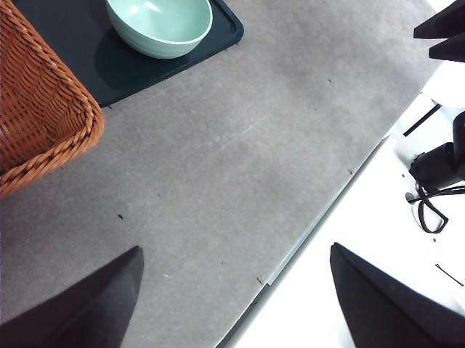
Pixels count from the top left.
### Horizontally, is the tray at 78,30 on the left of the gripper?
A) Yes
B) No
A)

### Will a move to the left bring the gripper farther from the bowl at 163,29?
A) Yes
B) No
B)

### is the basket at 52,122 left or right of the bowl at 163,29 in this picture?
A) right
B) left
B)

